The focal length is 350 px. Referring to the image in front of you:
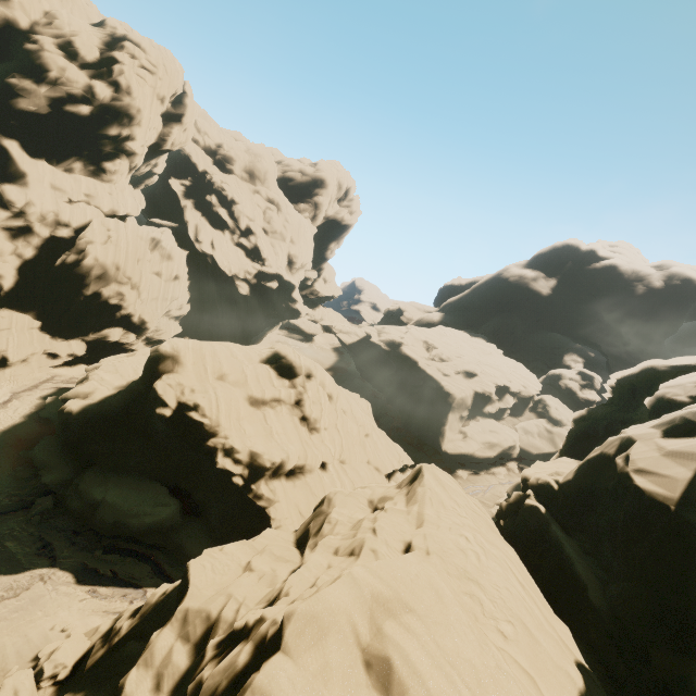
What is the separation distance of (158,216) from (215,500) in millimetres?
55684

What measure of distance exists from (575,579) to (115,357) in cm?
3965

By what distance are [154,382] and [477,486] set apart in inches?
1474

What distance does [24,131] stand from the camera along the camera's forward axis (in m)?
33.8

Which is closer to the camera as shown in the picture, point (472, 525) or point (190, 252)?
point (472, 525)

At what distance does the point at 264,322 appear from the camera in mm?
63656

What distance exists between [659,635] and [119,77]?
5749 centimetres

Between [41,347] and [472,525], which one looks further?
[41,347]

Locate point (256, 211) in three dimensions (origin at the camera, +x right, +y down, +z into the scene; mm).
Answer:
(-16727, -24843, 63344)

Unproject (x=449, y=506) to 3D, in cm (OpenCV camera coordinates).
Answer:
(388, 604, 1327)

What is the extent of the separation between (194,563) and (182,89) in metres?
55.6

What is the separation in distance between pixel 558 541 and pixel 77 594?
23.0 metres

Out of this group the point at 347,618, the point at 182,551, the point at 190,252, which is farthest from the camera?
the point at 190,252

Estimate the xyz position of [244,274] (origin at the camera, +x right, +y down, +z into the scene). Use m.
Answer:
(-16.94, -11.97, 56.75)

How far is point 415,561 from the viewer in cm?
829

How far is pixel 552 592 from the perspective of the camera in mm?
16188

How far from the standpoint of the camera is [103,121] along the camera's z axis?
37.1 metres

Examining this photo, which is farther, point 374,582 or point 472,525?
point 472,525

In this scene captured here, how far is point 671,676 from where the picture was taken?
9.77 m

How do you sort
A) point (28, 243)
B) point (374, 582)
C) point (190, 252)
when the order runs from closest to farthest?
point (374, 582) → point (28, 243) → point (190, 252)

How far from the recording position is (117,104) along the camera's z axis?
37156mm

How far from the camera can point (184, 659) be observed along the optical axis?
9445mm

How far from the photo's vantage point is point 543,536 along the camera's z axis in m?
17.8
